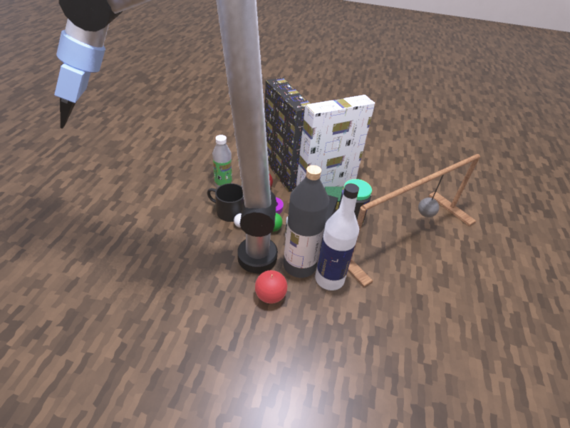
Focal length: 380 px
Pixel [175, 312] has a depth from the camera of 0.871 m.
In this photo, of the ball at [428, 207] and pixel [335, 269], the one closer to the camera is pixel [335, 269].
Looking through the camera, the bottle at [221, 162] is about 1.123 m away.
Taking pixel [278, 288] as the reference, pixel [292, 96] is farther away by 0.207 m.
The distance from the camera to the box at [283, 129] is 1.113 m.
